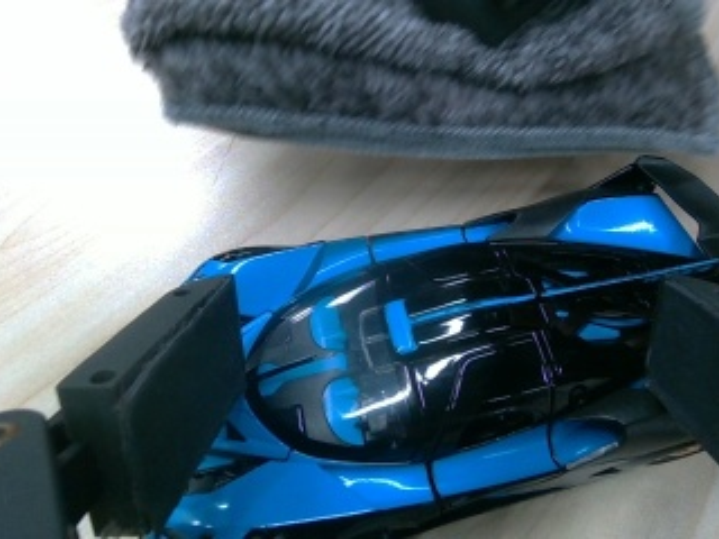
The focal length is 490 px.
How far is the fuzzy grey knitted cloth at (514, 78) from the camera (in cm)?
12.8
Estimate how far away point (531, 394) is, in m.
0.091
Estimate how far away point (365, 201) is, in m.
0.159
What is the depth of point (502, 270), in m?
0.102
